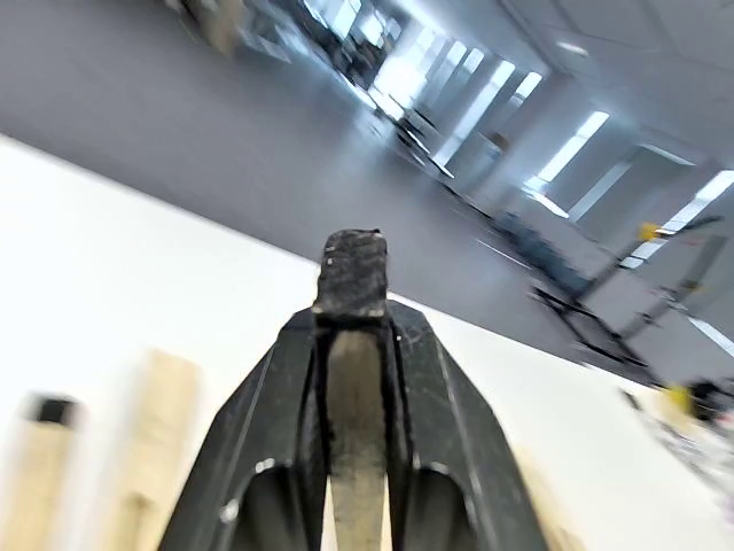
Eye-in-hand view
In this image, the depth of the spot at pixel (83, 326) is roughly 25.2 centimetres.
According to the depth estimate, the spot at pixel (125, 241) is 32.8 centimetres from the camera.
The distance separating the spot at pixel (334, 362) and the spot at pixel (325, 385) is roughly 0.5 centimetres.
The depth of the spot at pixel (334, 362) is 6.6 centimetres.
